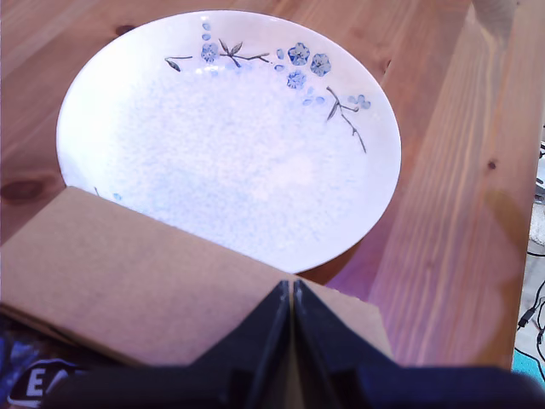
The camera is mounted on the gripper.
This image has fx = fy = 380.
The point at (410, 98) sits 0.30 metres from the camera.
The segment joining the point at (52, 373) and the point at (339, 245) has a length of 0.13 metres.
The point at (278, 69) and the point at (122, 101) are 0.11 metres apart.
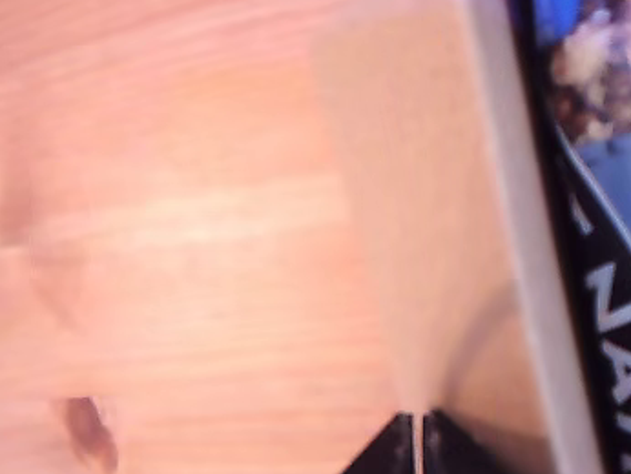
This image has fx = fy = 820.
The point at (126, 356) sits 0.24 metres from the camera.
The segment joining the point at (283, 216) and the point at (608, 336) has a length of 0.12 metres.
The point at (250, 88) and the point at (515, 367) are 0.13 metres apart.
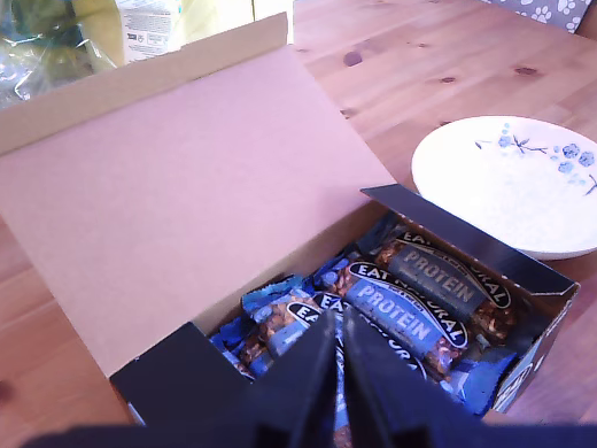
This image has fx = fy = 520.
The point at (366, 82) sits 0.67 metres from the camera.
The segment joining the point at (532, 110) and the point at (433, 186) has a length of 0.22 metres.
The point at (591, 55) and the point at (161, 185) are 0.66 metres apart.
